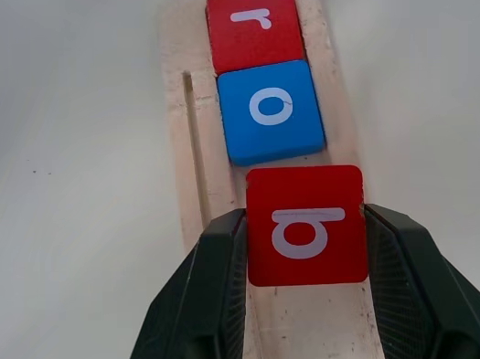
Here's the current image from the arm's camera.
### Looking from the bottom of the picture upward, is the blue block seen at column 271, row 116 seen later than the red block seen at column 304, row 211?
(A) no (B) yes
B

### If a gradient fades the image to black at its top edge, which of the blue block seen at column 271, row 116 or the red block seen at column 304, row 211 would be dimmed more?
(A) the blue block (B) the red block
A

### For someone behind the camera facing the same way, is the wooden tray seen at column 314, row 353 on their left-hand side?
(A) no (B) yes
A

